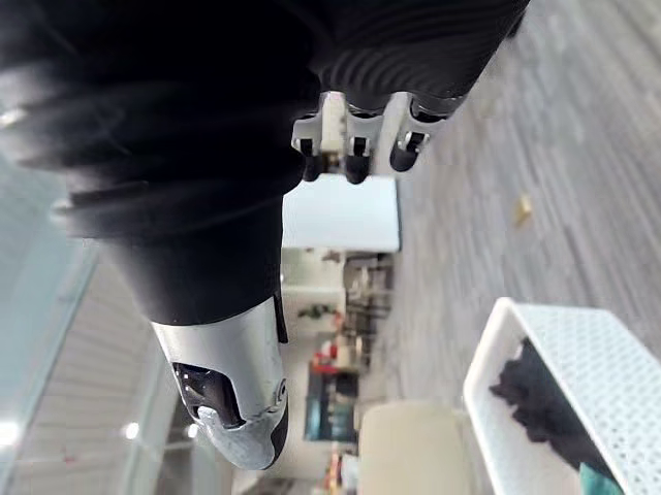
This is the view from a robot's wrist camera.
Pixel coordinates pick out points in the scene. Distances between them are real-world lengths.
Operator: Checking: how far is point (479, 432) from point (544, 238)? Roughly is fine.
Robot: 92 centimetres.
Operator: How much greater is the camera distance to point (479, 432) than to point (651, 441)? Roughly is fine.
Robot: 25 centimetres.
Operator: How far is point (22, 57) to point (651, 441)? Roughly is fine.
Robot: 46 centimetres.
